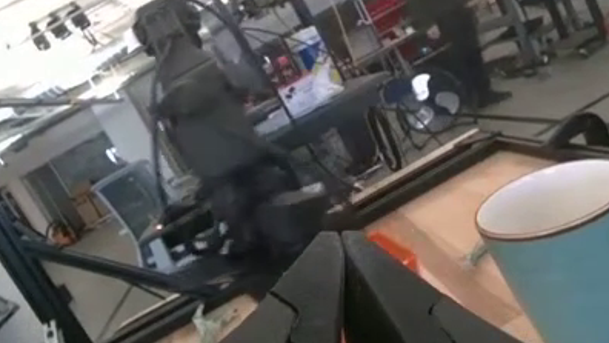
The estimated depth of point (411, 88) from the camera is 3.7 m.
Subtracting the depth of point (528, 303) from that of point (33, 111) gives 3.6 m.
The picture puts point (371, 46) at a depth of 4.1 m.
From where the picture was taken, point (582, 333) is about 0.3 m away.
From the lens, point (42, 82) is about 3.9 m away.
